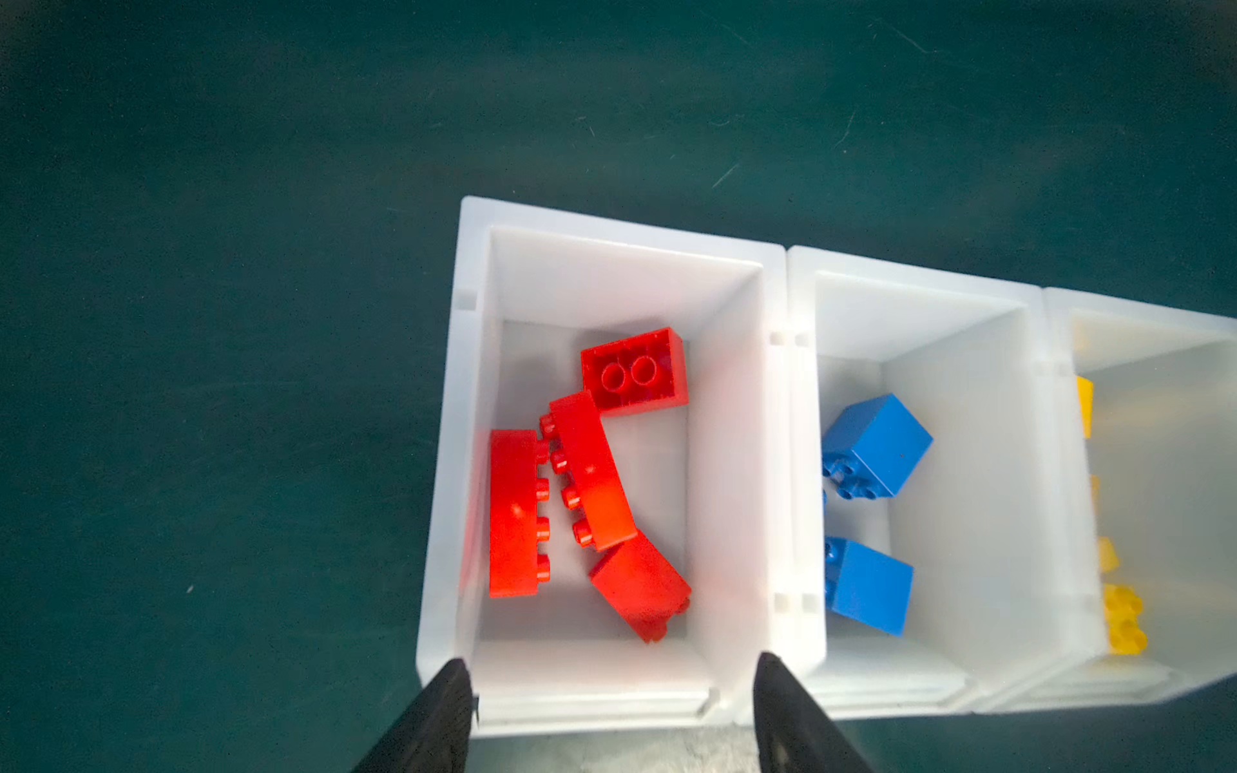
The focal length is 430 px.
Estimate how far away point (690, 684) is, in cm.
17.3
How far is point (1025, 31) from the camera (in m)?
0.316
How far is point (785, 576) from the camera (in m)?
0.148
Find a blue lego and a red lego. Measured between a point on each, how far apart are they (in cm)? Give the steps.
Blue lego: at (873, 446), depth ≈ 20.8 cm
Red lego: at (633, 372), depth ≈ 20.5 cm
Offset in the image plane ≈ 12.0 cm
Depth offset = 20.8 − 20.5 = 0.3 cm
Straight-line distance = √(offset in the image plane² + depth offset²) = √(12.0² + 0.3²) = 12.0 cm
